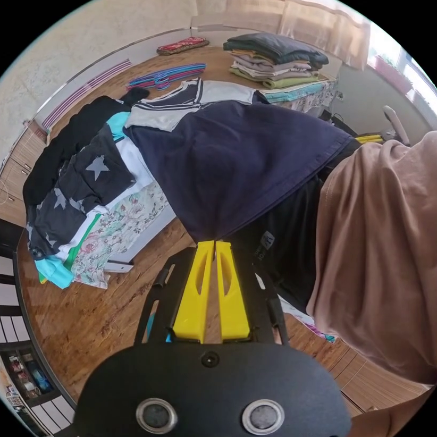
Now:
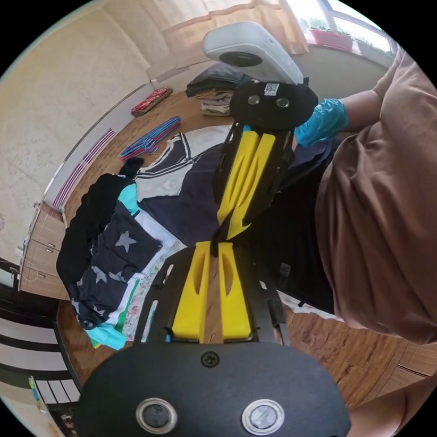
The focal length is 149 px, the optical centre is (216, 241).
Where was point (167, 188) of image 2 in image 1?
[161, 121]
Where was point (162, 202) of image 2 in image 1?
[150, 133]
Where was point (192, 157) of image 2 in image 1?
[201, 102]
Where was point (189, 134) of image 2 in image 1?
[208, 83]
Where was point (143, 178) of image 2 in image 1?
[141, 108]
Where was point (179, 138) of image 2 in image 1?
[196, 83]
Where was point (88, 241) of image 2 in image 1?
[60, 162]
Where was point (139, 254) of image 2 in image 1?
[107, 184]
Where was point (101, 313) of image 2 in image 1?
[52, 244]
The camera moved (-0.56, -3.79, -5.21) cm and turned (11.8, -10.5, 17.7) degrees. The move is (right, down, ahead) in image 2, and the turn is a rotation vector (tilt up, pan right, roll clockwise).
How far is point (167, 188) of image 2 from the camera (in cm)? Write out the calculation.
In image 1: (161, 121)
Lens distortion: too large to triangulate
Estimated depth ~ 51.2 cm
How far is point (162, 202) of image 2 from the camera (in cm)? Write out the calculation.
In image 1: (150, 133)
Lens distortion: too large to triangulate
Estimated depth ~ 48.8 cm
